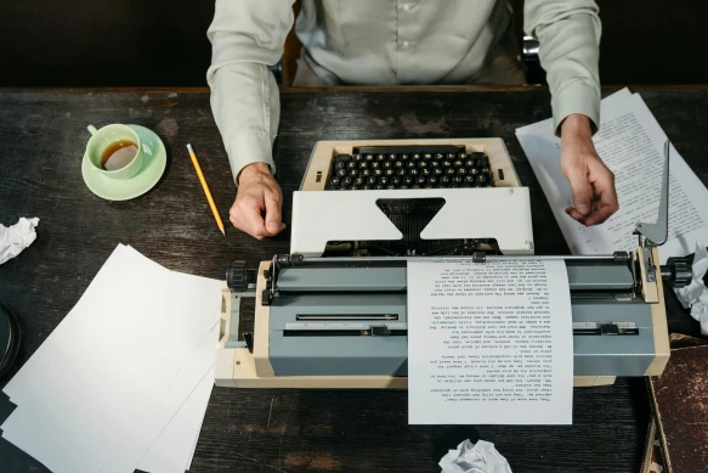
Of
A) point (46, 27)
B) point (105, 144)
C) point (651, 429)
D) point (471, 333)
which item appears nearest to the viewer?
point (471, 333)

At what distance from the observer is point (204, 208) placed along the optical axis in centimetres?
143

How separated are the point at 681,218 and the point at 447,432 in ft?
2.26

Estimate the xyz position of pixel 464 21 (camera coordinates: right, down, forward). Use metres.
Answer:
(0.28, -0.54, 1.57)

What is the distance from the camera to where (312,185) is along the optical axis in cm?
130

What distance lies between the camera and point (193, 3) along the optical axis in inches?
112

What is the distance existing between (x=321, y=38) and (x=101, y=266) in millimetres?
811

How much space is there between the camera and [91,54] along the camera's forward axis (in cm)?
281

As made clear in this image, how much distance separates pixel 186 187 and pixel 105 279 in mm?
263

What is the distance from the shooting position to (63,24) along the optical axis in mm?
2880

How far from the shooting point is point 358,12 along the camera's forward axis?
155 cm

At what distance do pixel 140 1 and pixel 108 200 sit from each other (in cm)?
178

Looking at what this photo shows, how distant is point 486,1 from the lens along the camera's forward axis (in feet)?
5.05

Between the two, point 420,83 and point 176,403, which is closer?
point 176,403

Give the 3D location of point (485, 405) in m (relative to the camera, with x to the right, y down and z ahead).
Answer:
(0.20, 0.26, 0.98)

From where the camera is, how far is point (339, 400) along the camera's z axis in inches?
48.7

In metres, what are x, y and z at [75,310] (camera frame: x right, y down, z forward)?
(-0.58, 0.15, 1.35)

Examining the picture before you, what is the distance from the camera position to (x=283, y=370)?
3.49 feet

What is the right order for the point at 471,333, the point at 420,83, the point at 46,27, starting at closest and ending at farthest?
the point at 471,333, the point at 420,83, the point at 46,27

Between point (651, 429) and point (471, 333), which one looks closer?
point (471, 333)

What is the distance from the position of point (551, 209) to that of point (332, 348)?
0.64m

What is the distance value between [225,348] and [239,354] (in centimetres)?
6

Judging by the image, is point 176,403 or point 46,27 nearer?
point 176,403
